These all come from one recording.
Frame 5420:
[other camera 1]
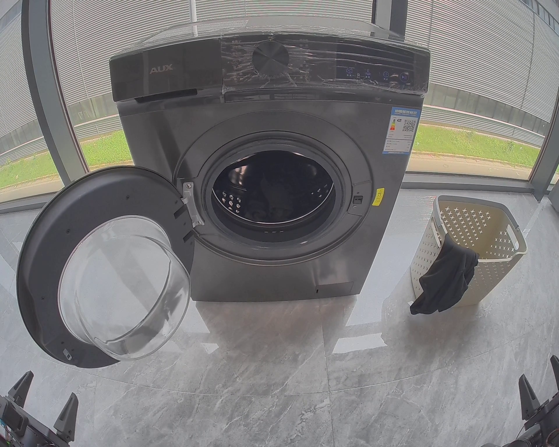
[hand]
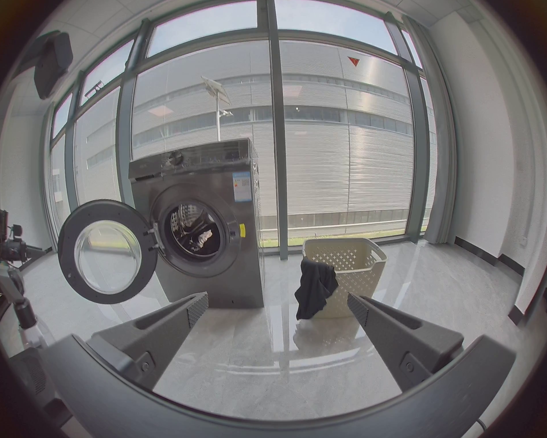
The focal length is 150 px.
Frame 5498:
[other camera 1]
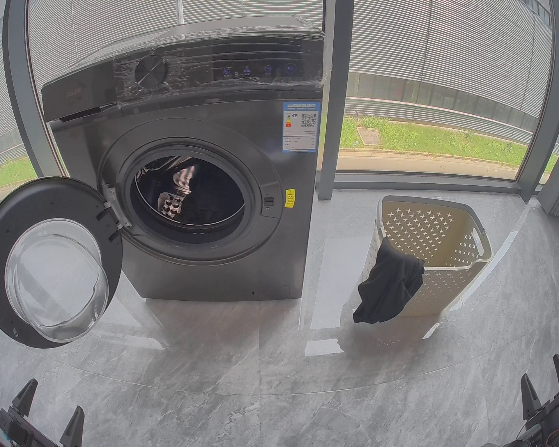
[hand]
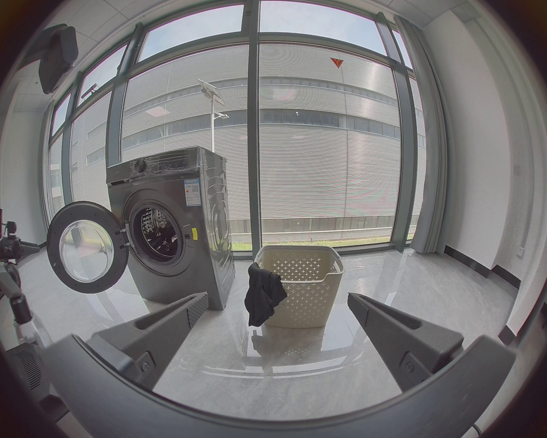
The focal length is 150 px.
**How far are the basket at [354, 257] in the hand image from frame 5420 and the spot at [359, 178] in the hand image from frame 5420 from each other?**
76.9 cm

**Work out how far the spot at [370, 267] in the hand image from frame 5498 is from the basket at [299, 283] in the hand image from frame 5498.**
90.2 cm

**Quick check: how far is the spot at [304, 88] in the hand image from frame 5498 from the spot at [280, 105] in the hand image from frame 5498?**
27.8 cm

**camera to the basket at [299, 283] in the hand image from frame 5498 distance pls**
54.5 cm

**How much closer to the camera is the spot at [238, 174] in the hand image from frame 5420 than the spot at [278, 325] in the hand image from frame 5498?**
10.2 cm

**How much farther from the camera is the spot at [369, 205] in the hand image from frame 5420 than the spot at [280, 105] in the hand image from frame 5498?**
26.0 cm

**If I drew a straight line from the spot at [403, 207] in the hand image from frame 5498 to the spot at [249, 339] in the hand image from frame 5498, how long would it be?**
169.5 cm

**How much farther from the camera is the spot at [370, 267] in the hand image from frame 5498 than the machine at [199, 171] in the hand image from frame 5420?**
56.3 cm

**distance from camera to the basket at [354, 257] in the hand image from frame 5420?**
77.7 cm

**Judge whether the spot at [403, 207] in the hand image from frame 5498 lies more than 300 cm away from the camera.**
no

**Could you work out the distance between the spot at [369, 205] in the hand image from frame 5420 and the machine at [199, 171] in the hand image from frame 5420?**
141.2 cm

